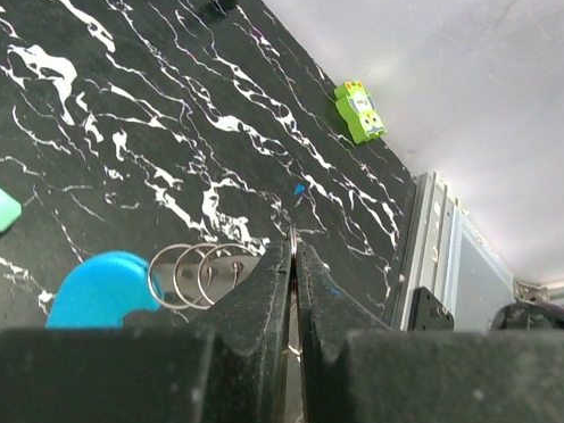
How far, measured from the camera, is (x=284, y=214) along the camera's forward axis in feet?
1.286

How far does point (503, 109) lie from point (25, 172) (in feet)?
1.608

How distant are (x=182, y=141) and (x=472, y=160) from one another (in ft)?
1.336

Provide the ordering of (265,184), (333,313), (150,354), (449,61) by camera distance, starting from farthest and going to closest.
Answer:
(449,61), (265,184), (333,313), (150,354)

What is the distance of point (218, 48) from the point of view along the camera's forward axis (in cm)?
40.6

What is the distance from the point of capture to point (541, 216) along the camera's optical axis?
0.608 m

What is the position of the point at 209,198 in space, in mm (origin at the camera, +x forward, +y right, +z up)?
(343, -55, 10)

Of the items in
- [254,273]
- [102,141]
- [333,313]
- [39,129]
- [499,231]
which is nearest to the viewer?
[333,313]

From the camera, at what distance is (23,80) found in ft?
0.903

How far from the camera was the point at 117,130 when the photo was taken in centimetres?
30.8

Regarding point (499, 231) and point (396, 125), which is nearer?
point (396, 125)

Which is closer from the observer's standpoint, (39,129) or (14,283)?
(14,283)

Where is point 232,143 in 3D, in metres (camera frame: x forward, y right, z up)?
(0.378, -0.042, 0.057)

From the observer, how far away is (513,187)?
589 mm

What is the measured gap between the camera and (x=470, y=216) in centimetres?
65.2

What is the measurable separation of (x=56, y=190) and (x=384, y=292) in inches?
12.57

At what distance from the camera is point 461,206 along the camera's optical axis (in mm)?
645

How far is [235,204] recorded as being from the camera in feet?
1.176

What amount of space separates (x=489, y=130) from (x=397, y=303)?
247mm

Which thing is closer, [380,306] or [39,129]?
[39,129]

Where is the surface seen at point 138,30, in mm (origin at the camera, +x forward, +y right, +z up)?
(349, -113, 143)

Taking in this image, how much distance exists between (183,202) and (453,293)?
38.1 cm

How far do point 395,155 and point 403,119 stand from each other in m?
0.047
